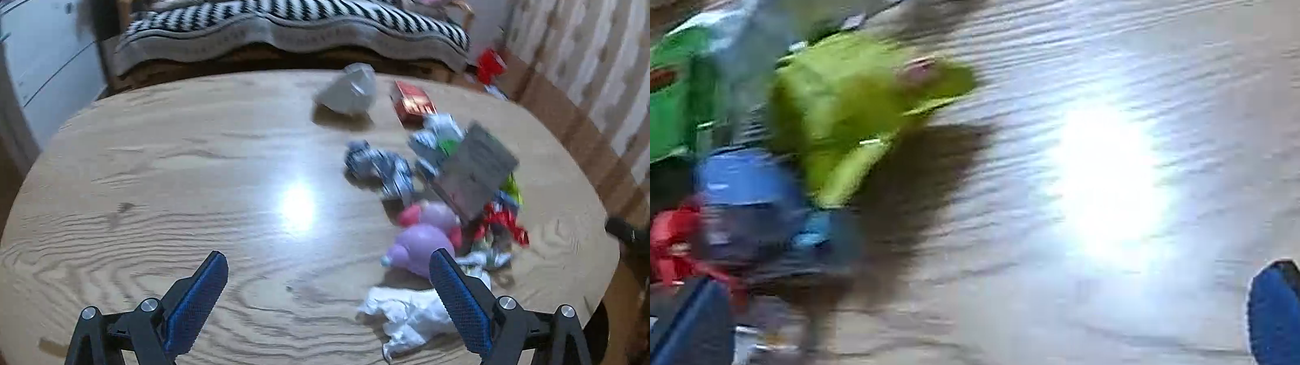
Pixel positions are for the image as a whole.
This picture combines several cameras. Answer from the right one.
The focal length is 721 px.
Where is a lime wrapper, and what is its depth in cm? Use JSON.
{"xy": [864, 107], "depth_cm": 26.2}
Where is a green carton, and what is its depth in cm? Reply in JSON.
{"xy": [658, 102], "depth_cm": 27.1}
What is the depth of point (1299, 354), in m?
0.095
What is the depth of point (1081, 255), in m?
0.234
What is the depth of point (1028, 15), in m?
0.322
